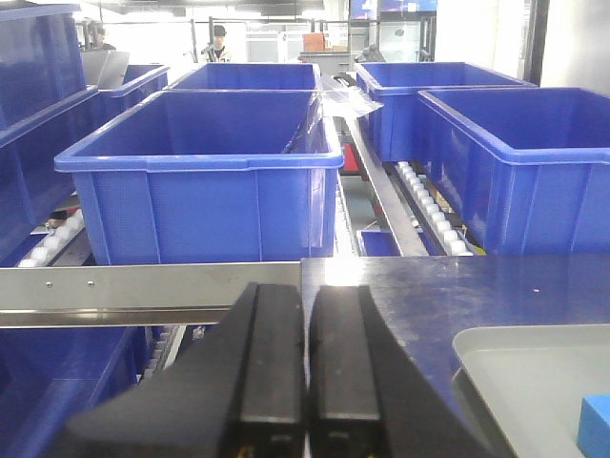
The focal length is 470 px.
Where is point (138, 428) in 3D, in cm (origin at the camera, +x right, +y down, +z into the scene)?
(-1.9, 2.8, 6.0)

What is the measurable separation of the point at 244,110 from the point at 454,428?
0.929 meters

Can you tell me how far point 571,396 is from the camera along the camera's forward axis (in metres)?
0.338

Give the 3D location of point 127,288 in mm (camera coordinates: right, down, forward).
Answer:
(-218, 105, 627)

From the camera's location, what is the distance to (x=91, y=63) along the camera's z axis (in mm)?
1199

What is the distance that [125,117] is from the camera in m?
0.763

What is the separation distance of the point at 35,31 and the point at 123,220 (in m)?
0.398

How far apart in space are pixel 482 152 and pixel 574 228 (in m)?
0.147

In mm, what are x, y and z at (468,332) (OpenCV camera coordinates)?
(145, 102, 390)

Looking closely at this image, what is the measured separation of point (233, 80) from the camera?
132.4 cm

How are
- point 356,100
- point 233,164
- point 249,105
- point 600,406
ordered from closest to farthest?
point 600,406
point 233,164
point 356,100
point 249,105

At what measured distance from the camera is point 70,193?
86.1 centimetres

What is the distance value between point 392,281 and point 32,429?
33.99 inches

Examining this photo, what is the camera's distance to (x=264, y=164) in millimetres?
560

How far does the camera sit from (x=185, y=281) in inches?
24.44

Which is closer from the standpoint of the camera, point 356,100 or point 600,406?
point 600,406

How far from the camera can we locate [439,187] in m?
0.855

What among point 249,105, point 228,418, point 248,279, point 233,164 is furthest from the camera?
point 249,105

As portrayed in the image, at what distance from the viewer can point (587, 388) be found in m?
0.345

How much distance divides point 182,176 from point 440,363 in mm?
350

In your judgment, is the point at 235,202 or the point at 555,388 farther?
the point at 235,202

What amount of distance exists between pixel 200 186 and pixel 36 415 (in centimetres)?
76.4

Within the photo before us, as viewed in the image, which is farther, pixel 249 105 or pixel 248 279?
pixel 249 105
